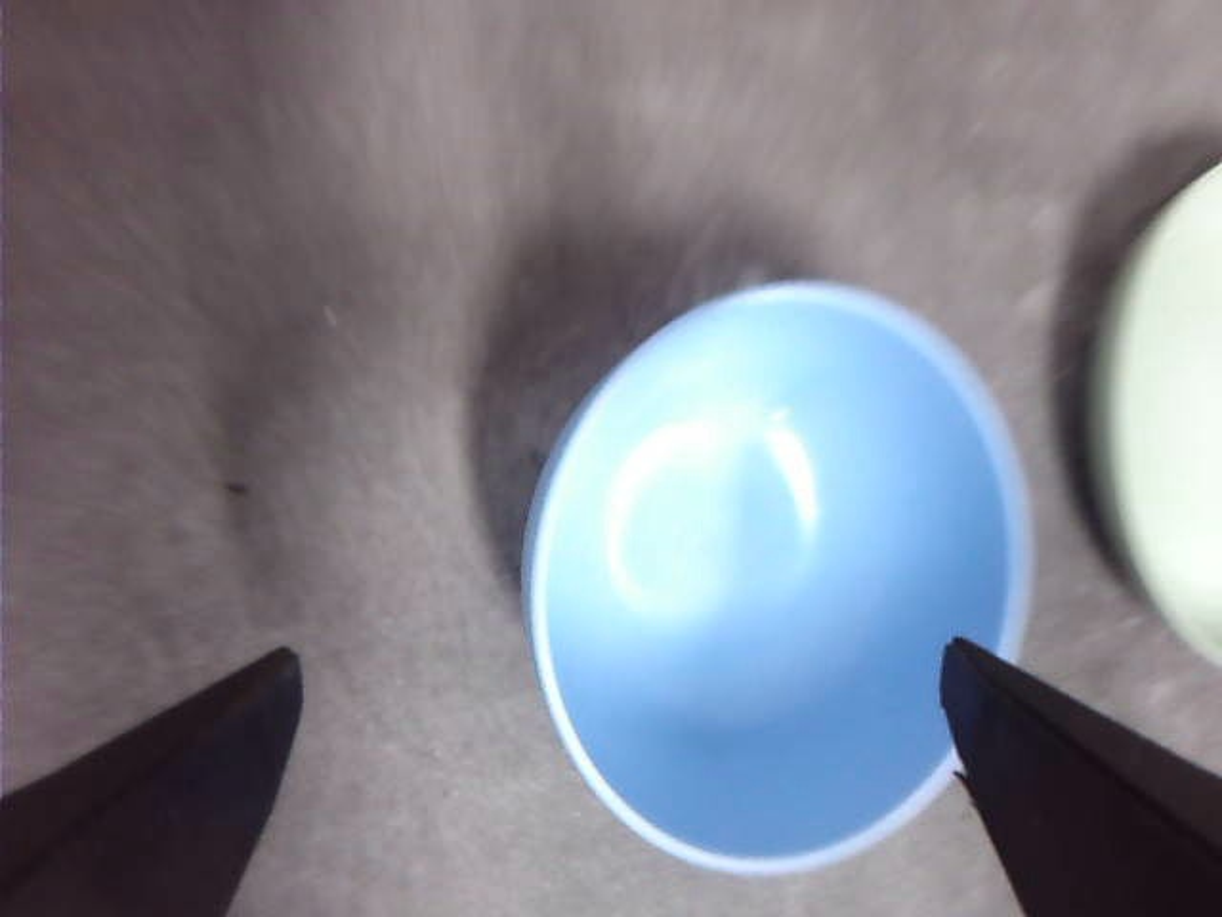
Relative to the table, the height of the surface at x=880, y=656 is 2.6 centimeters.
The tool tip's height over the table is 11.4 centimeters.
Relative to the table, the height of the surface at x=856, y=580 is 1.8 centimeters.
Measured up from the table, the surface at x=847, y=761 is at 3.4 centimeters.
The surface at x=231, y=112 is 0.0 centimeters above the table.
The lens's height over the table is 22.6 centimeters.
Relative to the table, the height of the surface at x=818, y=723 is 2.3 centimeters.
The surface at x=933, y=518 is 3.3 centimeters above the table.
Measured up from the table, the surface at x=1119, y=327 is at 2.2 centimeters.
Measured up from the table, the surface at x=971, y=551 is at 4.1 centimeters.
